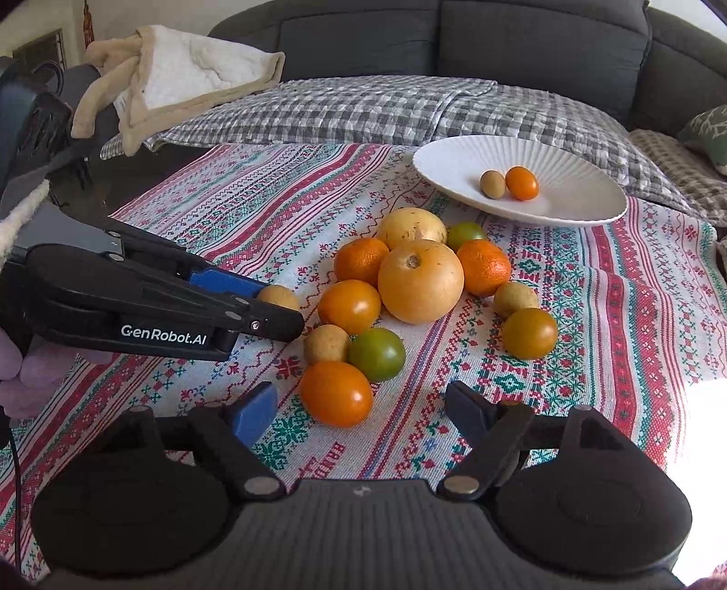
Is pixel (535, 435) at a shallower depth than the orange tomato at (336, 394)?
Yes

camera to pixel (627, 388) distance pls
13.8 cm

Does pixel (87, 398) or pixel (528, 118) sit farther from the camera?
Pixel (528, 118)

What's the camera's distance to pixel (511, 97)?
55.4 cm

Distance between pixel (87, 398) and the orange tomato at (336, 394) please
17.0 cm

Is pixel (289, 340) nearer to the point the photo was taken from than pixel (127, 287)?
No

